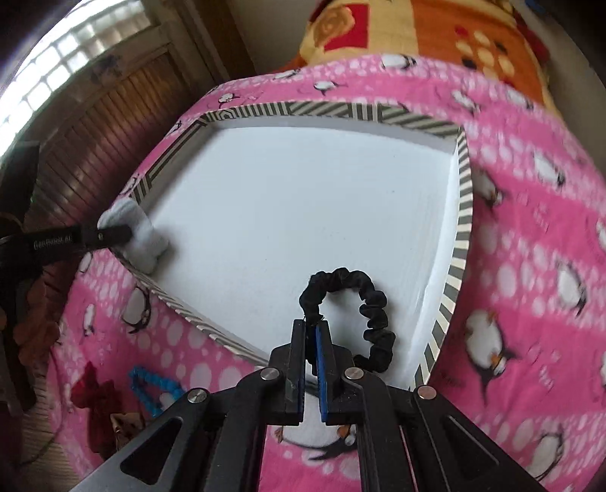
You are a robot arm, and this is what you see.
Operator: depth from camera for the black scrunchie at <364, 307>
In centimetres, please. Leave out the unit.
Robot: 13.5
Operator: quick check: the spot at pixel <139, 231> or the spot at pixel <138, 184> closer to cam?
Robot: spot at pixel <139, 231>
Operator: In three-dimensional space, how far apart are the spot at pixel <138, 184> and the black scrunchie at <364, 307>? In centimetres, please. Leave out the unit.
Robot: 28.8
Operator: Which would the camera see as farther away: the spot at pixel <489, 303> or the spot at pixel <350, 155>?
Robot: spot at pixel <350, 155>
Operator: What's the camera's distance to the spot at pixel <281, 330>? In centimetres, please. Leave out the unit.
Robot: 14.5
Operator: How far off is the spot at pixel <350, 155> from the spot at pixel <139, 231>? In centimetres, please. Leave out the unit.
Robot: 21.3
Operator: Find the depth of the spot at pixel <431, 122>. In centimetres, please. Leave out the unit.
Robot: 15.9
